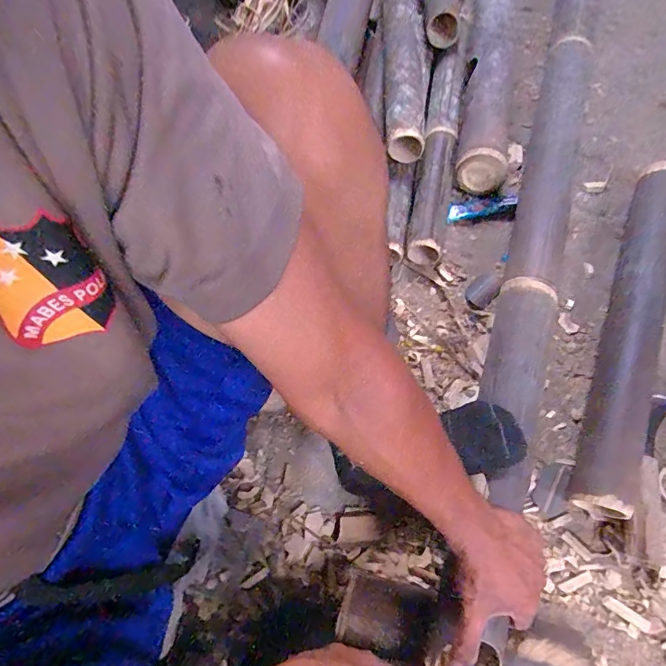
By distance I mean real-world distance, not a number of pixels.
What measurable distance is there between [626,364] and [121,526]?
0.66 m

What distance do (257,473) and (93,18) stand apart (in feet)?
1.81

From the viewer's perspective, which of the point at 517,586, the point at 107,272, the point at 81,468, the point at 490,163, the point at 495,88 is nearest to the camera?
the point at 107,272

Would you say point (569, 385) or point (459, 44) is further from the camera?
point (459, 44)

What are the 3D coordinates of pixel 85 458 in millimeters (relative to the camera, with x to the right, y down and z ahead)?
(-162, 84, 301)

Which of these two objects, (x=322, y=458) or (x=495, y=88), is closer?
(x=322, y=458)

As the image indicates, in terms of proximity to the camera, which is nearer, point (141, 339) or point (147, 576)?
point (141, 339)

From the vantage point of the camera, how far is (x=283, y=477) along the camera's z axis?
61.3 centimetres

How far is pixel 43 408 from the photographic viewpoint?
0.23m

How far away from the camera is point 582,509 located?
53.0 centimetres

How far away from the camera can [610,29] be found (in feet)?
2.70

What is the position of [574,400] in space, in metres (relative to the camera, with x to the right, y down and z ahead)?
(0.352, 0.098, 0.602)

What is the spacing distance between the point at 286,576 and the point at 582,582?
14.73 inches

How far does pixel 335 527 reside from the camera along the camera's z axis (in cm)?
57.0

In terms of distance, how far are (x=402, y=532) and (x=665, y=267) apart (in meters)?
0.55

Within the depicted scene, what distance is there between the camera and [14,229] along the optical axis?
0.18 metres

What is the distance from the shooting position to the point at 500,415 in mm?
494

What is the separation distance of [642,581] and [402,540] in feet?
0.98

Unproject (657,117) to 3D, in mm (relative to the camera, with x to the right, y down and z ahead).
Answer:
(677, -446, 893)

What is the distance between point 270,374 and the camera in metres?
0.29

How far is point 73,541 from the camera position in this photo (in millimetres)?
344

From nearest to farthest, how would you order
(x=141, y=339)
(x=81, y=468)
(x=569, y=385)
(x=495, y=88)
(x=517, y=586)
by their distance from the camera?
(x=141, y=339)
(x=81, y=468)
(x=517, y=586)
(x=569, y=385)
(x=495, y=88)

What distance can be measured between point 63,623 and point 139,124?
0.36 metres
